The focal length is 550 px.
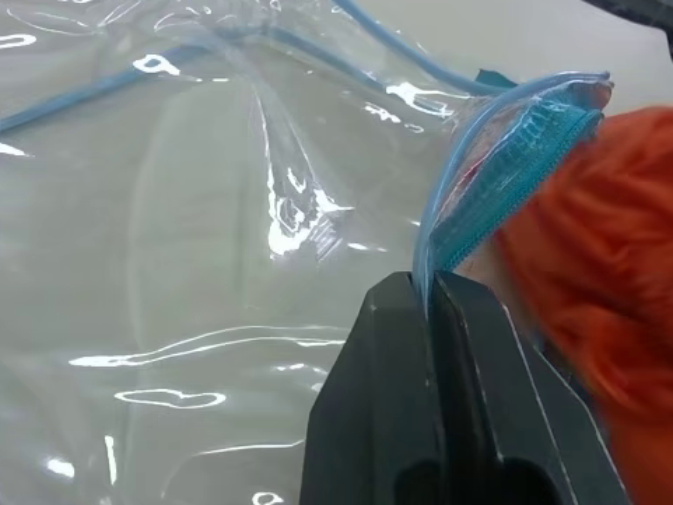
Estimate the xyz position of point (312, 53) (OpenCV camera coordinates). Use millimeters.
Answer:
(-11, -93, 258)

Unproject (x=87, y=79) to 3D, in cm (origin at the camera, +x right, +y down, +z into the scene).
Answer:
(-8.4, -5.8, 18.7)

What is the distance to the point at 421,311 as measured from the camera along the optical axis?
7.9cm

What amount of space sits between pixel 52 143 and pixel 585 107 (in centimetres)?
14.5

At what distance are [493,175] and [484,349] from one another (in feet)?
0.151

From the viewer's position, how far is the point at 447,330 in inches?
2.89

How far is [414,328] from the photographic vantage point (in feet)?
0.243

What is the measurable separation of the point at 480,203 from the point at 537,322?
0.092m

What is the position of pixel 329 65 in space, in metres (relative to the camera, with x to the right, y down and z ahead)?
(-0.003, -0.087, 0.255)

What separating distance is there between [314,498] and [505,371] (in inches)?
1.03

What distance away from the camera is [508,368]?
0.065 meters

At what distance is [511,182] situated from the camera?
103 mm

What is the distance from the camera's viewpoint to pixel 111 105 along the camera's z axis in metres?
0.182

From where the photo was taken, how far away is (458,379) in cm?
6.6

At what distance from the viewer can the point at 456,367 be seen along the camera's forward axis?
67mm

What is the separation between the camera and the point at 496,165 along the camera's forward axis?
103 millimetres

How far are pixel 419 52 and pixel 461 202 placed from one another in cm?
22.1
